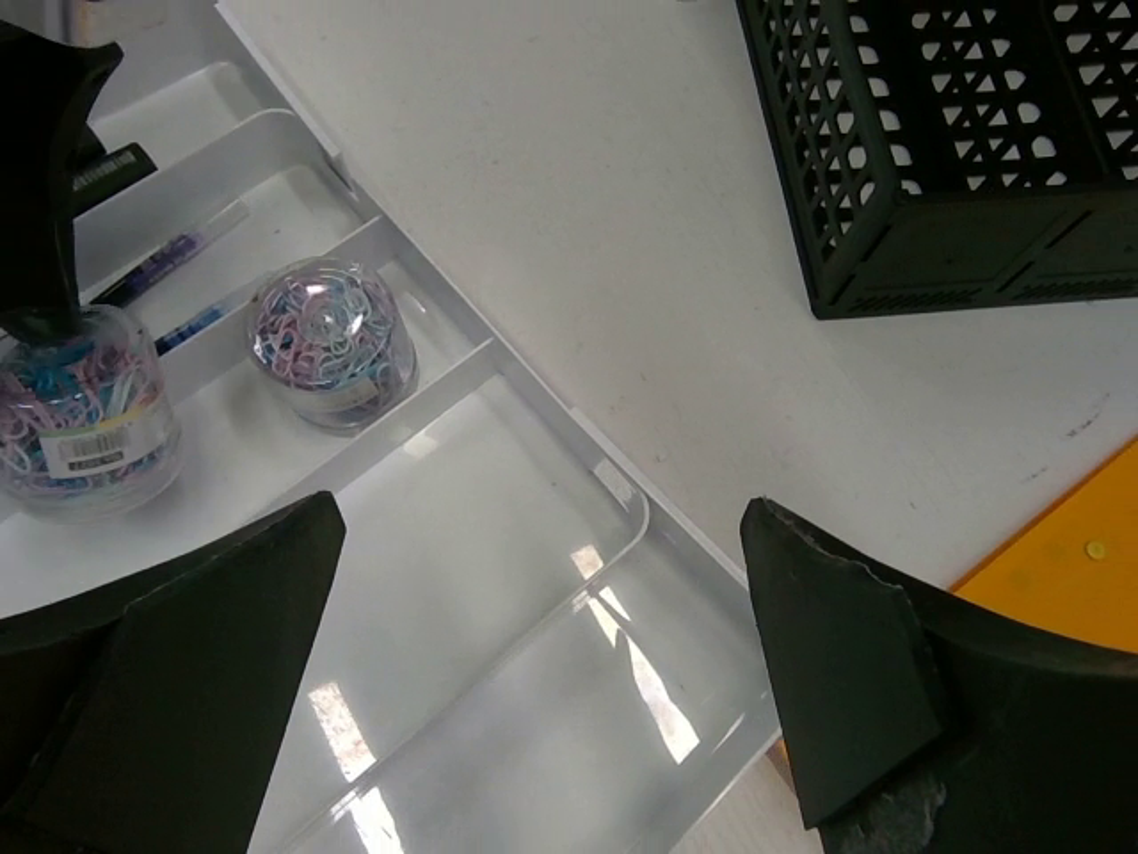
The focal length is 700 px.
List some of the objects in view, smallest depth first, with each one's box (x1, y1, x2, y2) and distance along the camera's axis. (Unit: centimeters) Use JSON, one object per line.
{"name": "clear jar of paperclips", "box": [0, 306, 181, 521], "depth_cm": 22.7}
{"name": "clear jar of paperclips", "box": [247, 258, 418, 434], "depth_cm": 26.6}
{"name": "white plastic drawer organizer", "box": [0, 0, 777, 854], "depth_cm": 27.6}
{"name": "orange board", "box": [955, 439, 1138, 653], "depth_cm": 28.8}
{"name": "purple pen", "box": [91, 199, 249, 308], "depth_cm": 32.8}
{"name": "black plastic basket", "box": [740, 0, 1138, 318], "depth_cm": 36.4}

